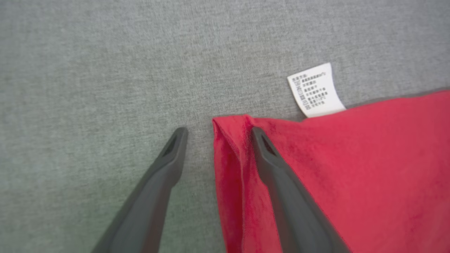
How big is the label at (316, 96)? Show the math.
Real size ~ 2.8 cm
Endpoints: (308, 69), (323, 115)
Size in the image = sqrt((323 - 308)**2 + (115 - 69)**2) = 48 px
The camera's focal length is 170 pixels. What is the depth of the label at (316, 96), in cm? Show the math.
Depth = focal length * real size / size in the image = 170 * 2.8 / 48 = 9.9 cm
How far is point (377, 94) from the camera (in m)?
0.103
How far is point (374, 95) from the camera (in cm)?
10.3
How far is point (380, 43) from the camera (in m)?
0.106
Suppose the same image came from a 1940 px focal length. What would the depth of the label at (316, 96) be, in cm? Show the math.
Depth = focal length * real size / size in the image = 1940 * 2.8 / 48 = 113.2 cm
